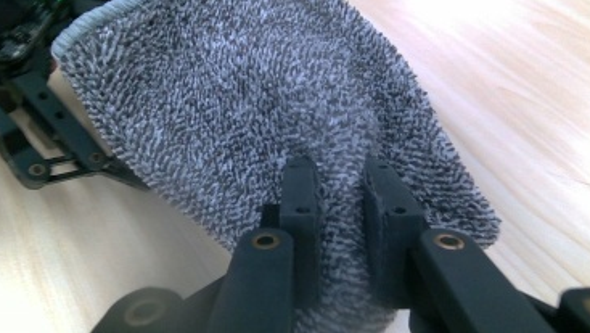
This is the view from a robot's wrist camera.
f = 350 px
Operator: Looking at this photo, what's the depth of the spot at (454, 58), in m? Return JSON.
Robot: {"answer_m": 0.235}
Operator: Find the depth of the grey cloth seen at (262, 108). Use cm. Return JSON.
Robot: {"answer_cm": 10.9}
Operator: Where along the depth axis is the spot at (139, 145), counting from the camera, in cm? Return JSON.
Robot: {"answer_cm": 10.1}
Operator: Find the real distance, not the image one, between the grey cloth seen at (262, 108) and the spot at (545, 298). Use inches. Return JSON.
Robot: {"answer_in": 6.7}
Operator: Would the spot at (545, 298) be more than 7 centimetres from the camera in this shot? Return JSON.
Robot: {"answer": true}
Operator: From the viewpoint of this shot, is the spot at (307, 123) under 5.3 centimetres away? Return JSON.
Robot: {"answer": false}
